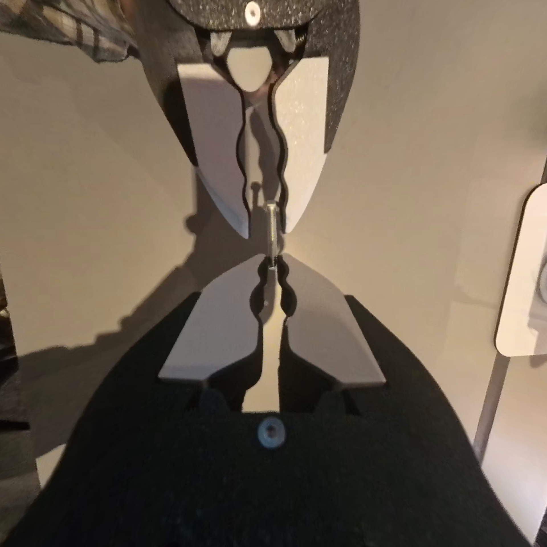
> Out of point (x=474, y=203) and point (x=19, y=232), which one is the farther away? Reply in plain English.
Comparing point (x=19, y=232) and point (x=474, y=203), the more distant object is point (x=474, y=203).
> Roughly how much farther back than point (x=337, y=291) is point (x=264, y=377)? Reply in plain English.
Along the depth axis, point (x=264, y=377) lies beyond point (x=337, y=291) by 18.1 cm.
> What is the distance between the camera and point (x=279, y=68)? Reply in plain English.
From the look of it, point (x=279, y=68) is 12.1 cm from the camera.
